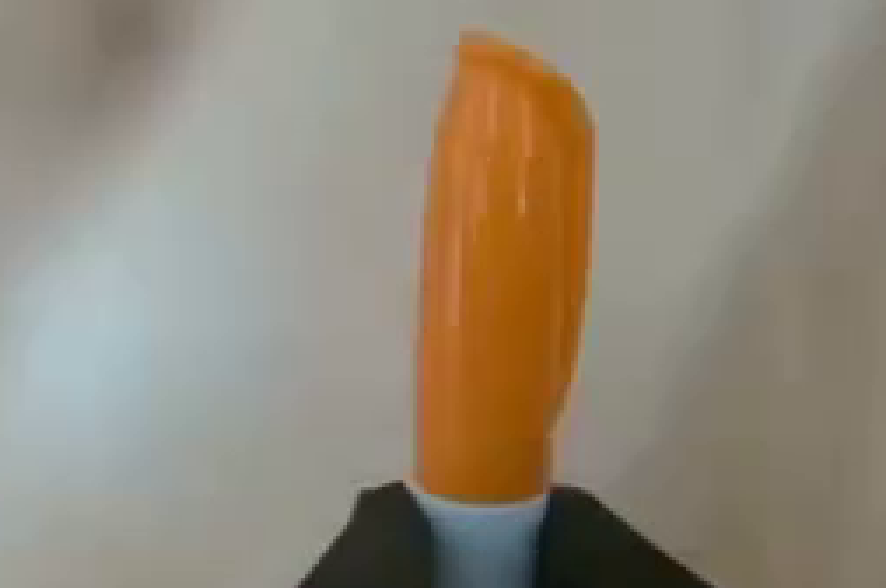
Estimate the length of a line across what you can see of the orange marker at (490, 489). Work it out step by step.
Physical span ≈ 1.1 cm
Endpoints: (415, 485), (544, 493)
Span in the image = √((544 − 415)² + (493 − 485)²) = 129 px
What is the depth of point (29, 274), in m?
0.16
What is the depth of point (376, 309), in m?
0.16
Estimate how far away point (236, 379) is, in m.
0.16
